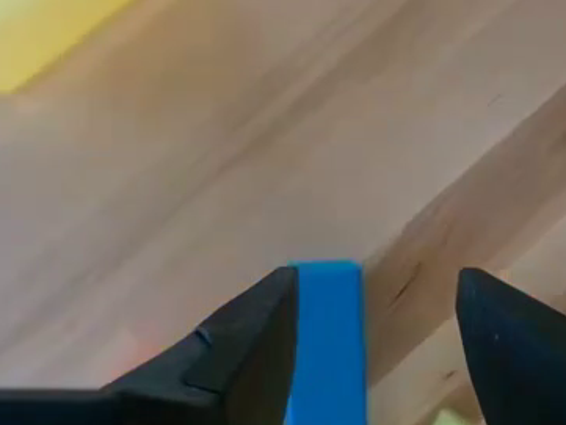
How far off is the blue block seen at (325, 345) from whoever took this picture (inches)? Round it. Estimated at 7 inches.
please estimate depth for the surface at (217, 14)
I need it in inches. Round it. Its depth is about 8 inches.
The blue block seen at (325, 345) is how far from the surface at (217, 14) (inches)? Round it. About 6 inches.
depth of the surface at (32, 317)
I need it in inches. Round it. 9 inches or so.
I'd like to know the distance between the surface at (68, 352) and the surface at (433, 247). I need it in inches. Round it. Roughly 6 inches in a straight line.
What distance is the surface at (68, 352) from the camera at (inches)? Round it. It's about 9 inches away.
